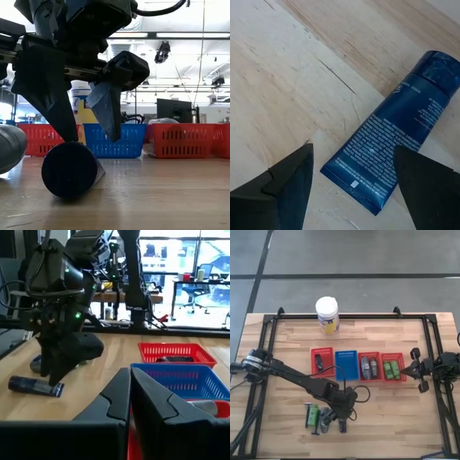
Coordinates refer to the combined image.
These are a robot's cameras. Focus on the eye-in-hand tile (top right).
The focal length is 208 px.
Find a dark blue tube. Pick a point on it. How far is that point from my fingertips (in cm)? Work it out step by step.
Where the fingertips would meet: pixel (354, 153), depth ~ 11.0 cm
Dark blue tube: pixel (397, 130), depth ~ 13.0 cm
Forward = object depth - fingertip depth = 13.0 - 11.0 = 2.0 cm
Right of the fingertips ~ 2.9 cm
Down from the fingertips ~ -1.0 cm
Total distance = sqrt(forward**2 + right**2 + down**2) = sqrt(2.0**2 + 2.9**2 + (-1.0)**2) = 3.7 cm
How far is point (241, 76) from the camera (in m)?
0.170
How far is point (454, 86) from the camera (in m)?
0.127
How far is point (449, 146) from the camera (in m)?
0.151
